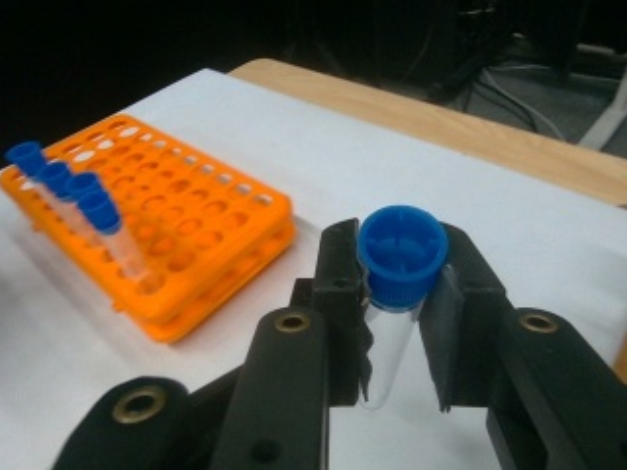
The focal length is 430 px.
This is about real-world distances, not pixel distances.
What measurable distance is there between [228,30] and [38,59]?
604 mm

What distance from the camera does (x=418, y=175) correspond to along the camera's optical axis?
0.375 m

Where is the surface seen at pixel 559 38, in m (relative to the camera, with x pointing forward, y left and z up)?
(1.436, -0.873, 0.700)

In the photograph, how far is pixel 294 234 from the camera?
323 millimetres

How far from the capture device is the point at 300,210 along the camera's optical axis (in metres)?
0.365

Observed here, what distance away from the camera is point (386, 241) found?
0.087 m

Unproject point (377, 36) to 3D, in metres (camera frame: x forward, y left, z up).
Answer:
(1.472, -0.225, 0.696)

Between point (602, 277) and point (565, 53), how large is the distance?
147.1 cm

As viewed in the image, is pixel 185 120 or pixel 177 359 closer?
pixel 177 359

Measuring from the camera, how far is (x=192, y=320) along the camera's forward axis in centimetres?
27.6

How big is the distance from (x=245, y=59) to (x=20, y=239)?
49.88 inches

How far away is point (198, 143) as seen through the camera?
465 mm

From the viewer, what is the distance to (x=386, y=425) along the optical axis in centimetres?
22.9

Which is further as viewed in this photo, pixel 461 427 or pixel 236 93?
pixel 236 93

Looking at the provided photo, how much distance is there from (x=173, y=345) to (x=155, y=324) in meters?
0.038

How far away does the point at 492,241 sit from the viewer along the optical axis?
0.308 m

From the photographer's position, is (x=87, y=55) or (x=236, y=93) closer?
(x=236, y=93)
